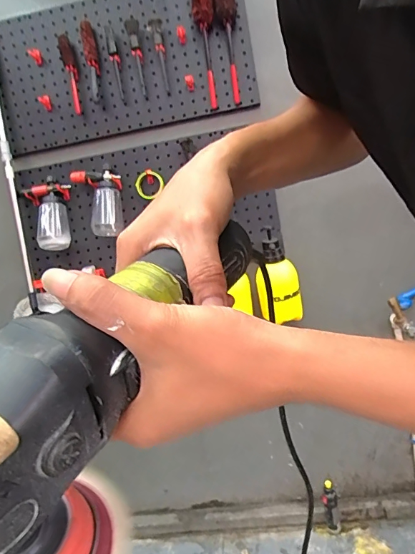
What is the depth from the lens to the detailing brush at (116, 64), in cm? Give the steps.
Edges: (106, 25), (126, 103)
Physical size parallel to the image plane ≈ 26.0 cm
Apparent size = √((126 − 106)² + (103 − 25)²) = 81 px
Focal length ≈ 400 px
Distance from the camera = focal length × physical size / apparent size = 400 × 26.0 / 81 = 128.4 cm
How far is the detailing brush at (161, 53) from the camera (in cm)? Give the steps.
Edges: (156, 18), (167, 94)
Physical size parallel to the image plane ≈ 24.5 cm
Apparent size = √((167 − 156)² + (94 − 18)²) = 77 px
Distance from the camera = focal length × physical size / apparent size = 400 × 24.5 / 77 = 127.3 cm
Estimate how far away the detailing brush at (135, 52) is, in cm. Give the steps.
Edges: (127, 19), (147, 99)
Physical size parallel to the image plane ≈ 26.6 cm
Apparent size = √((147 − 127)² + (99 − 19)²) = 82 px
Distance from the camera = focal length × physical size / apparent size = 400 × 26.6 / 82 = 129.8 cm
